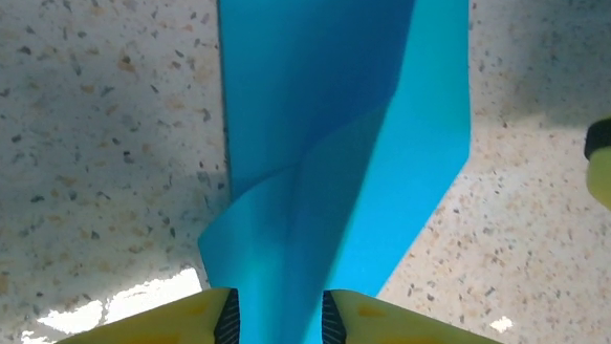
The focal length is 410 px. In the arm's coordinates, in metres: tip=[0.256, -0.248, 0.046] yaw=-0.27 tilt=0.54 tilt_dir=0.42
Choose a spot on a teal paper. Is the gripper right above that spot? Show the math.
Teal paper: at (344, 0)
Spot straight below the gripper: (232, 254)
Error right in the image ≈ 0.039 m
Error up in the image ≈ 0.078 m
Image right, in the arm's axes = (cos(yaw), sin(yaw)) = (cos(-0.27), sin(-0.27)) = (0.964, -0.267)
Image up, in the arm's axes = (-sin(yaw), cos(yaw)) = (0.267, 0.964)
Move = error right * image right + error up * image up = 0.039 * (0.964, -0.267) + 0.078 * (0.267, 0.964) = (0.058, 0.065) m
Target = tip + move = (0.256, -0.248) + (0.058, 0.065) = (0.314, -0.183) m
Distance to move = sqrt(0.058^2 + 0.065^2) = 0.087 m
Lined up (within 0.02 m)? 0.087 >= 0.02, so no
